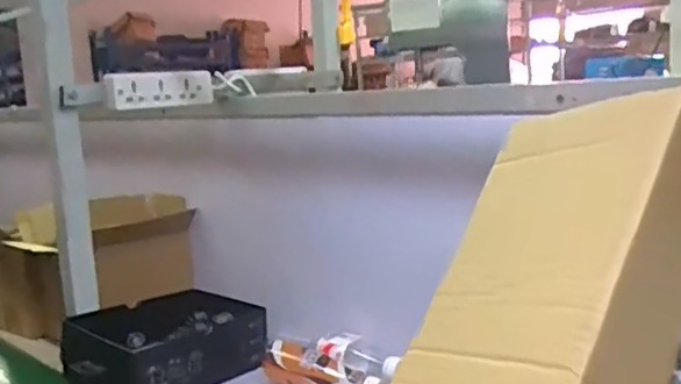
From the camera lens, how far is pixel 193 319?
3.617 ft

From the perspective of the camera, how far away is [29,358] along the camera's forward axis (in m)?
1.17

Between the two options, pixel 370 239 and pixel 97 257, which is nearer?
pixel 97 257

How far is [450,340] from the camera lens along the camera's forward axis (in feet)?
1.83

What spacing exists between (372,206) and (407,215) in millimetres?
64

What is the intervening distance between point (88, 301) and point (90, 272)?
0.04 metres

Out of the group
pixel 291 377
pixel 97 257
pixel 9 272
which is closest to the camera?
pixel 291 377

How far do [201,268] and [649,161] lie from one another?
0.84 meters

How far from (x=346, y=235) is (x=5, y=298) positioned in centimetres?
58.1

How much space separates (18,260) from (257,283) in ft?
1.28

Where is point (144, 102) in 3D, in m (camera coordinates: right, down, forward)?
(-0.272, -0.123, 0.989)

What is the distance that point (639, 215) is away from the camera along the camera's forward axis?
496 mm

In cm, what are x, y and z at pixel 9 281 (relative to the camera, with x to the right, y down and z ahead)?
(-54.4, 14.6, 117.3)

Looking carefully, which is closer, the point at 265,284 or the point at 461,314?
the point at 461,314

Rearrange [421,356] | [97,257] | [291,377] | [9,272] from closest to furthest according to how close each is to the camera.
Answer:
[421,356] < [291,377] < [97,257] < [9,272]

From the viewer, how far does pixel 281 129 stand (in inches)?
46.10

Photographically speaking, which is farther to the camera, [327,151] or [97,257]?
[327,151]

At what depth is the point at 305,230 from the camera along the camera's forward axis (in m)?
1.21

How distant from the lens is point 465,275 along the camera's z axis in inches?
23.64

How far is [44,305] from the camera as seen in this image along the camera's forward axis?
122.0 cm

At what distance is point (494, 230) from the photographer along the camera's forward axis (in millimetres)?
603

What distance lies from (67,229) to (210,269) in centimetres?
29.2

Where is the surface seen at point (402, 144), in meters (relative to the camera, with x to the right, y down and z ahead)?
(0.101, -0.076, 1.155)
